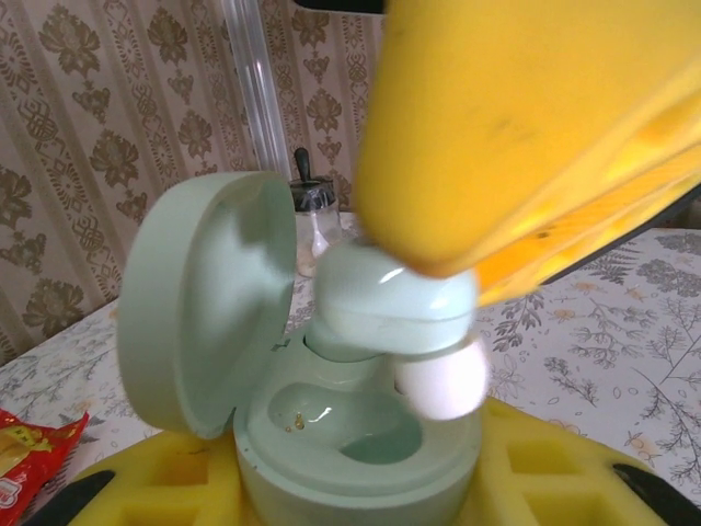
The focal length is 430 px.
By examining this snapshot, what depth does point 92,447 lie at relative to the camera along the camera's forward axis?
12.62 inches

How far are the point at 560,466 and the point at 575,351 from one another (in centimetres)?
32.1

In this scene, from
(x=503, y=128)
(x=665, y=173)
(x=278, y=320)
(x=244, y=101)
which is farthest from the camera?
(x=244, y=101)

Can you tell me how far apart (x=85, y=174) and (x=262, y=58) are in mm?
351

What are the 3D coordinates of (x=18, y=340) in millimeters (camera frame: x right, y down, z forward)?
(-367, 83, 460)

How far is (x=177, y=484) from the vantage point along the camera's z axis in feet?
0.22

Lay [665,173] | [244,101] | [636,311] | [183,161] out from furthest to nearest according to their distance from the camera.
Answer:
[244,101] → [183,161] → [636,311] → [665,173]

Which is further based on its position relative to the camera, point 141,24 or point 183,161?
point 183,161

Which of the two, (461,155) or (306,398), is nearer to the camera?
(461,155)

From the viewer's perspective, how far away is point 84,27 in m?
0.49

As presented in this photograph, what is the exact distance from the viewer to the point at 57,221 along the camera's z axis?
48.7 centimetres

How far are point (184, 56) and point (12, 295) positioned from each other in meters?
0.40

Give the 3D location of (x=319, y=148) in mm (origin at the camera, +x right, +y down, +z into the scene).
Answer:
(-62, -203, 754)

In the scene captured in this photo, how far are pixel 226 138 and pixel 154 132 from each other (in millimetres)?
138

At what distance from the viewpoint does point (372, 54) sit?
638 mm

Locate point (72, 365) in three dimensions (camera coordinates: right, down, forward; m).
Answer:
(-0.281, 0.101, 0.421)

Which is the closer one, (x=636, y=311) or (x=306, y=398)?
(x=306, y=398)

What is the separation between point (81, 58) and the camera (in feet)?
1.62

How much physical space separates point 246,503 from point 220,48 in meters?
0.75

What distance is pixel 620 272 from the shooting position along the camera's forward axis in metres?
0.44

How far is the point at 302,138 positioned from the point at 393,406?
74.0 centimetres

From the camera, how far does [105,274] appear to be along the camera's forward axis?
0.54m

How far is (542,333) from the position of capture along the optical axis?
14.67 inches
